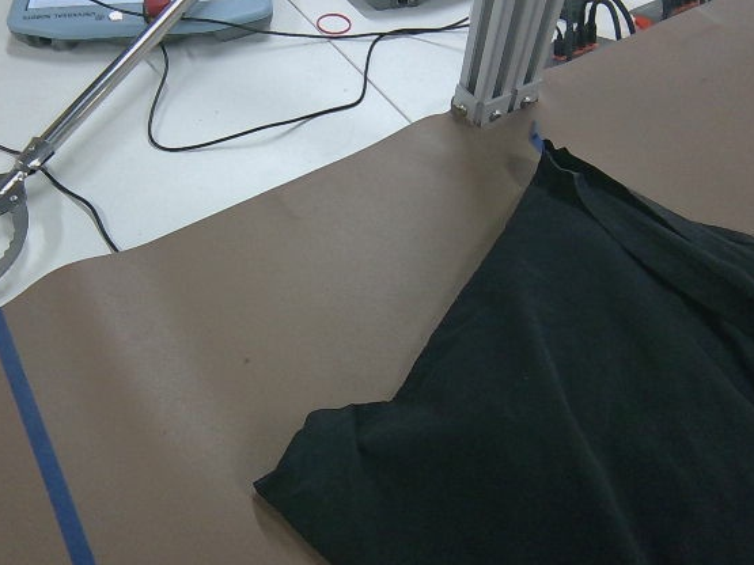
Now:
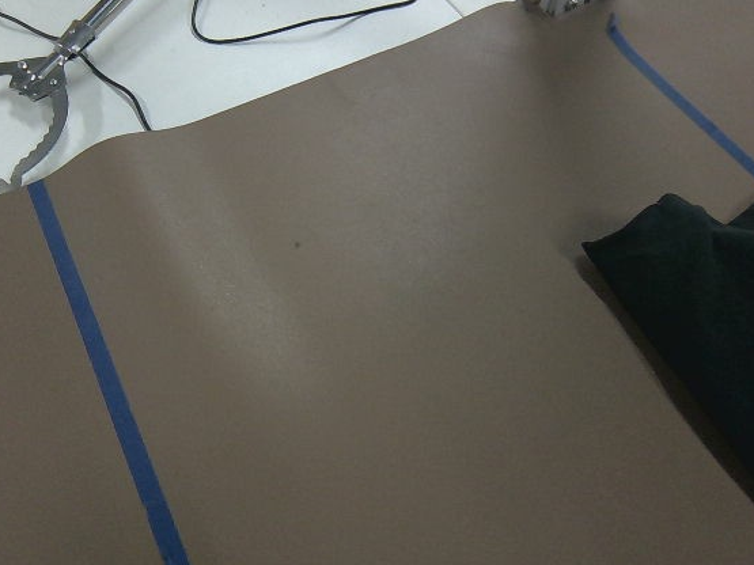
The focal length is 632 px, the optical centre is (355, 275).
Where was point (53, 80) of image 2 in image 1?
[13, 196]
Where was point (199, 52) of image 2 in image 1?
[155, 160]
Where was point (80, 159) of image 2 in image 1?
[38, 287]
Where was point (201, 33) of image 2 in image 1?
[158, 141]
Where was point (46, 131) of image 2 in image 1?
[7, 246]
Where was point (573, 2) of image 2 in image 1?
[497, 113]
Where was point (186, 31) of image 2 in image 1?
[143, 140]
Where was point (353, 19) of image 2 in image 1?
[302, 123]
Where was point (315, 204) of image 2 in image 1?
[263, 319]
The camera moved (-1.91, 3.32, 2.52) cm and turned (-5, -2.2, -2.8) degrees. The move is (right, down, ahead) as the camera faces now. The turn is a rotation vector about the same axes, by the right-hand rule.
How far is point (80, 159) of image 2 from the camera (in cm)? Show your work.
In image 1: (38, 287)
Lens distortion: small
With the camera's turn undone = (38, 287) rotated by (5, 2.2, 2.8) degrees = (68, 217)
Parallax in y = 217 - 159 = 58 px
Pixels from centre = 217 - 275 = -58 px
Depth = (focal length * move down - pixels from centre * move ahead) / parallax = (632 * 3.32 - (-58) * 2.52) / 58 = (2098.24 - (-146.16)) / 58 = 2244.4 / 58 = 38.7 cm
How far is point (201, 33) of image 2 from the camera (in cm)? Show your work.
In image 1: (158, 141)
Lens distortion: small
With the camera's turn undone = (158, 141) rotated by (5, 2.2, 2.8) degrees = (188, 75)
Parallax in y = 75 - 33 = 42 px
Pixels from centre = 75 - 275 = -200 px
Depth = (focal length * move down - pixels from centre * move ahead) / parallax = (632 * 3.32 - (-200) * 2.52) / 42 = (2098.24 - (-504)) / 42 = 2602.24 / 42 = 62.0 cm
